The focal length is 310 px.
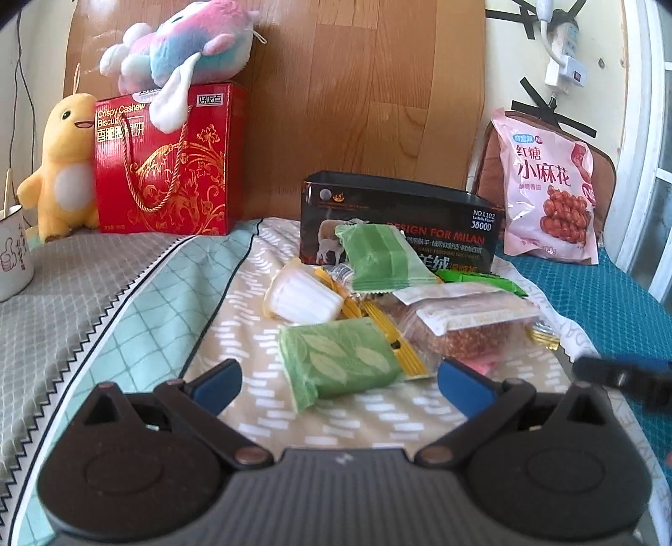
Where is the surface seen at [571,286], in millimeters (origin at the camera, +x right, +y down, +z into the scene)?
(293, -3, 326)

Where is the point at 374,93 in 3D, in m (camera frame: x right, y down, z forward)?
(0.044, -0.282, 0.386)

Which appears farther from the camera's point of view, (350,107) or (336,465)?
(350,107)

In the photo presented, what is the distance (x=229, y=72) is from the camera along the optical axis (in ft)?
0.976

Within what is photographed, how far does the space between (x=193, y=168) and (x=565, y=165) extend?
542mm

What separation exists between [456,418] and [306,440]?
8.3cm

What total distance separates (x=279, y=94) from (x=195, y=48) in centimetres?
16.5

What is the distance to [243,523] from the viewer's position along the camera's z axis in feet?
0.127

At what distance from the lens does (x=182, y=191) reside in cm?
34.1

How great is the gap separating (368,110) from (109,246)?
1.295 ft

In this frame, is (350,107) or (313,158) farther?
(313,158)

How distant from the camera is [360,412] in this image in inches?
6.23

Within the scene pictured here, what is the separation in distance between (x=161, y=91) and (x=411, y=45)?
0.343 m

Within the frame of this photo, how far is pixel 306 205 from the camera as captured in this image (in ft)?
0.928

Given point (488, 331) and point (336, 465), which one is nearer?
point (336, 465)

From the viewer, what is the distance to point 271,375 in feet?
0.574

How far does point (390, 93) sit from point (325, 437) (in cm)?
43.8

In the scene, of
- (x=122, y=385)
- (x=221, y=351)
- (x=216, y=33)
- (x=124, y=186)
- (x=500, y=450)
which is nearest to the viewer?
(x=500, y=450)

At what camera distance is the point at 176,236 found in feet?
1.090

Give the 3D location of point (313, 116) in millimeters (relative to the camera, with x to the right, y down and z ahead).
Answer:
(-44, -249, 405)

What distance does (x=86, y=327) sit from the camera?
0.167 meters

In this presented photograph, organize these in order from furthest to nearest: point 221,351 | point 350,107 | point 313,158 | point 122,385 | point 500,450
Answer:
1. point 313,158
2. point 350,107
3. point 221,351
4. point 122,385
5. point 500,450

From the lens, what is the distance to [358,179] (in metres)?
0.381
